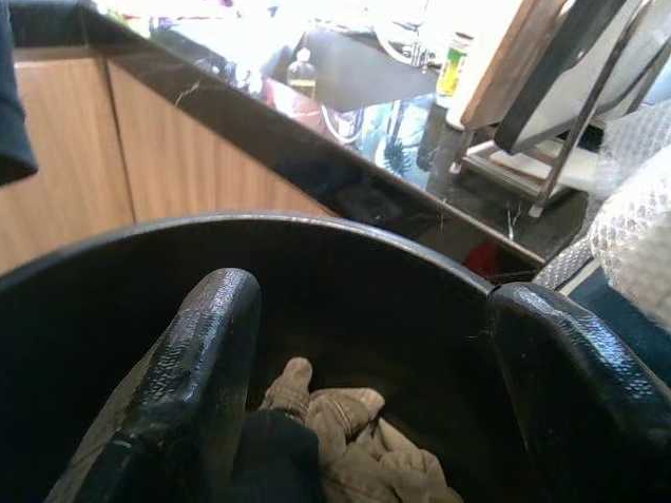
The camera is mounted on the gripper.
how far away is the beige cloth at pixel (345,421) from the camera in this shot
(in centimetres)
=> 32.1cm
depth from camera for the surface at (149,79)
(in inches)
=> 34.0in
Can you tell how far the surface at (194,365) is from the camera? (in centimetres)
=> 6.2cm
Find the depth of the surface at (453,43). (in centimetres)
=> 66.1cm
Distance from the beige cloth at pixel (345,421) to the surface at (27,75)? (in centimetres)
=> 101.0cm
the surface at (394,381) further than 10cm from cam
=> yep
